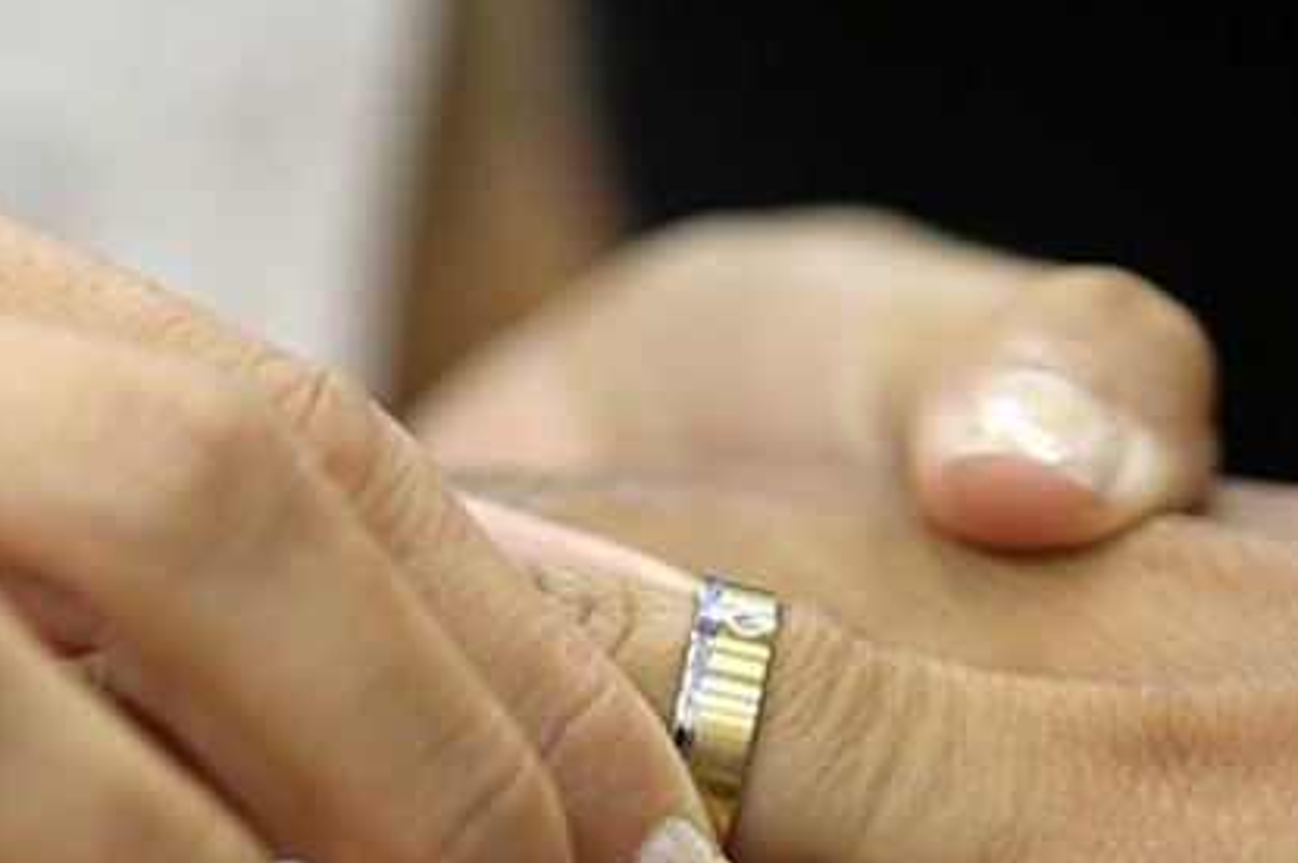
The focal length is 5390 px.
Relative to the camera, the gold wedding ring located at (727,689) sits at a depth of 15.0 inches.
